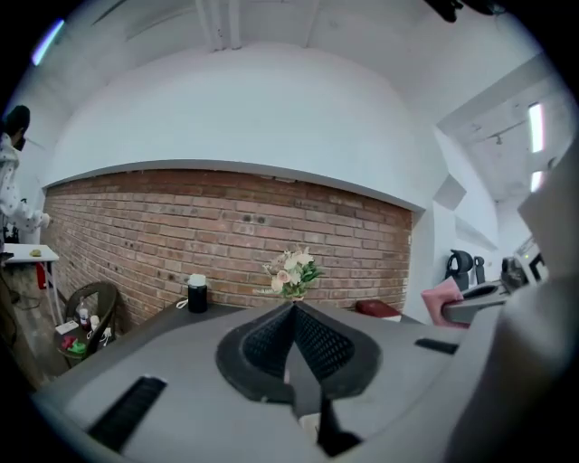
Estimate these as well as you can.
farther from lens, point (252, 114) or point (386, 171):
Point (386, 171)
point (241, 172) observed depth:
632 millimetres
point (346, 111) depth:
651 millimetres
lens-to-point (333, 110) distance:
633 millimetres
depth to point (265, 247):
663 millimetres
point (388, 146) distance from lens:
685 millimetres
